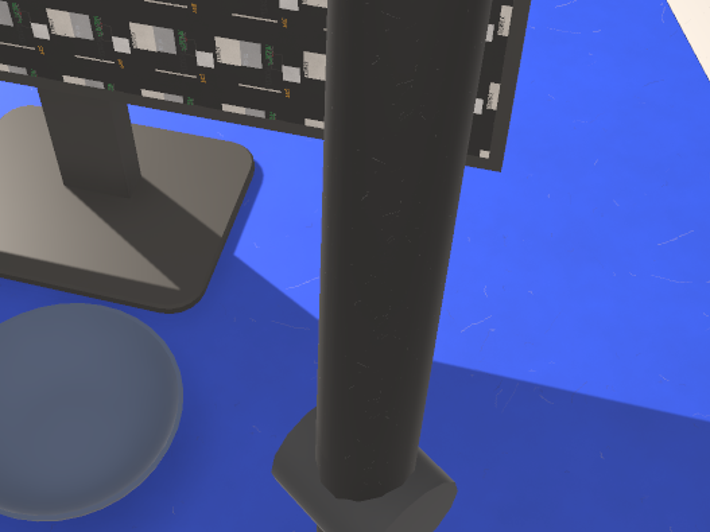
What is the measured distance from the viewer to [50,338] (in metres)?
0.752

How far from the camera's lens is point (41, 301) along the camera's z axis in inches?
31.47

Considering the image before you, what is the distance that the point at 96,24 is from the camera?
69.9cm

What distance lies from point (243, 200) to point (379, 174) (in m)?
0.538

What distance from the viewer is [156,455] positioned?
0.692 meters

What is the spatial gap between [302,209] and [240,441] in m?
0.205

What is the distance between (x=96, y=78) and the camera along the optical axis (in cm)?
73.8

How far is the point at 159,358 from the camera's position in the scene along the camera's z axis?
733 mm

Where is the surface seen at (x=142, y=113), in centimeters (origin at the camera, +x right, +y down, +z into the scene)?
(-17.7, -12.7, 91.9)

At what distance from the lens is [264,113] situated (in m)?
0.725

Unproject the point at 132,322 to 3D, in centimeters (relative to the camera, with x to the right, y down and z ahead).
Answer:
(-14.9, 3.8, 74.1)

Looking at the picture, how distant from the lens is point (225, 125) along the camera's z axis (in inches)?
35.90

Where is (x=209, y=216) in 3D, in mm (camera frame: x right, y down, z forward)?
(-110, -38, 839)

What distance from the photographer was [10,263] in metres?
0.808
